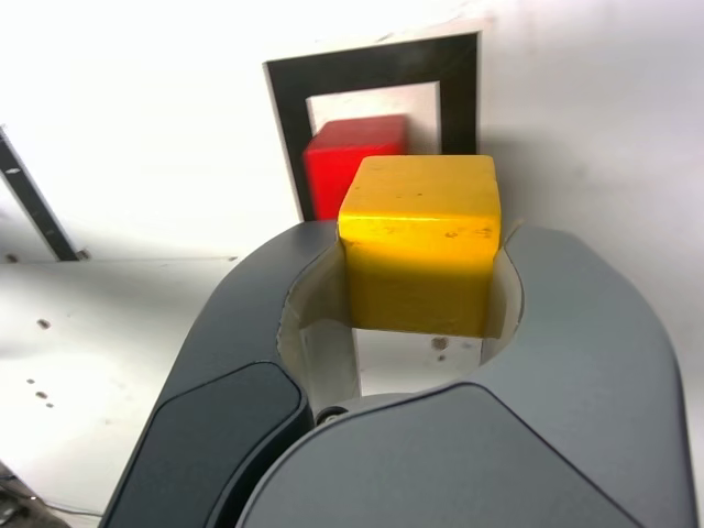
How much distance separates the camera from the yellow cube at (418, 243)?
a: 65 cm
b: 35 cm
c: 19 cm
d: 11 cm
d
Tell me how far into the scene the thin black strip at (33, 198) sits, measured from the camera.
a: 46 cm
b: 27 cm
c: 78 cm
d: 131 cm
b
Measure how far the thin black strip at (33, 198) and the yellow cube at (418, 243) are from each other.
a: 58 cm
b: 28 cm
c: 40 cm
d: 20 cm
b
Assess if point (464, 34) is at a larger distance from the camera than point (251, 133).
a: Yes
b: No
b
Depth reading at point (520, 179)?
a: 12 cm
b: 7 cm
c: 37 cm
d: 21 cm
d
